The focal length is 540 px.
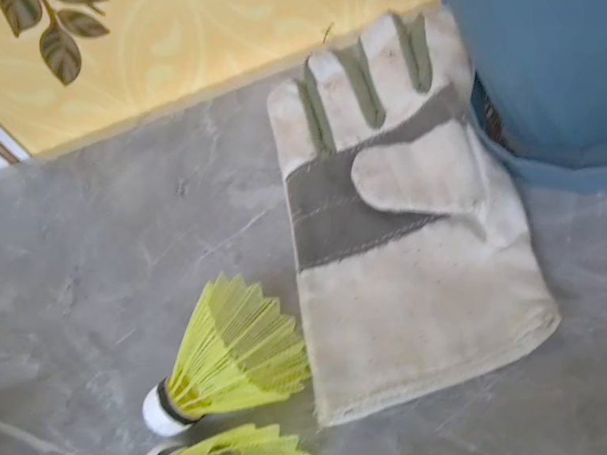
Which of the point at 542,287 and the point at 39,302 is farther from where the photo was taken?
the point at 39,302

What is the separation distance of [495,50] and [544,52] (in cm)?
2.6

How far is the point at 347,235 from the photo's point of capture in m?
0.321

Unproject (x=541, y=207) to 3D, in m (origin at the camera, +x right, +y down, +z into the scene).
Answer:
(0.129, -0.011, 0.277)

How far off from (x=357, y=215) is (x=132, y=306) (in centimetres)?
15.3

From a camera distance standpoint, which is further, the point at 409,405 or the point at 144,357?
the point at 144,357

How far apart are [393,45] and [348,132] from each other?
6.9 centimetres

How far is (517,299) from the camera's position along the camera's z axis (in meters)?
0.245

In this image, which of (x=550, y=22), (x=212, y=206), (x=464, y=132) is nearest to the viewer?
(x=550, y=22)

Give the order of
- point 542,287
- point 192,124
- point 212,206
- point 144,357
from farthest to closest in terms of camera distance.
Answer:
point 192,124, point 212,206, point 144,357, point 542,287

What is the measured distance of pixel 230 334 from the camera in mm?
261

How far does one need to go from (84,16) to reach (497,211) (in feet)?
1.103

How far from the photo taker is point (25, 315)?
41.1cm

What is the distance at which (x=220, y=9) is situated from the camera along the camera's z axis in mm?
458

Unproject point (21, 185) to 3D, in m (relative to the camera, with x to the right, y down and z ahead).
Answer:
(-0.206, -0.023, 0.501)

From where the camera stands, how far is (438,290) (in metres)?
0.271

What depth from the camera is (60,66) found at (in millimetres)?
494

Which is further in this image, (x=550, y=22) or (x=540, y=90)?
(x=540, y=90)

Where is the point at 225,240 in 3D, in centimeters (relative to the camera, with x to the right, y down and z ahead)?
(-4.4, 1.0, 37.3)

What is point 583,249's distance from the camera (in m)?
0.253

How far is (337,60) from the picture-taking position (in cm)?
40.8

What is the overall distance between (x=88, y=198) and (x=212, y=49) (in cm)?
14.0

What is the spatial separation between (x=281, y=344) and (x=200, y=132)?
21.4 cm
